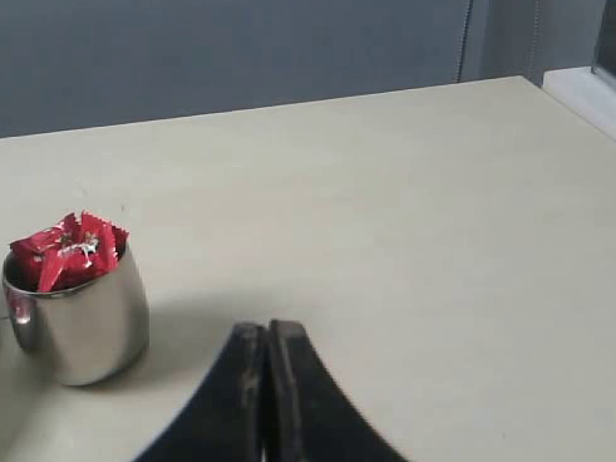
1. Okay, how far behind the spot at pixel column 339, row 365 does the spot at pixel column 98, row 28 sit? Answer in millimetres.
I'd say 449mm.
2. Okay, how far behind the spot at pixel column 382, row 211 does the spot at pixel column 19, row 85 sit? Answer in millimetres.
I'd say 343mm.
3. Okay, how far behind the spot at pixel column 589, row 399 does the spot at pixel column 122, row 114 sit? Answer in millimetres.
I'd say 549mm.
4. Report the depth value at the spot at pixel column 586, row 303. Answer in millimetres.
The spot at pixel column 586, row 303 sits about 402mm away.
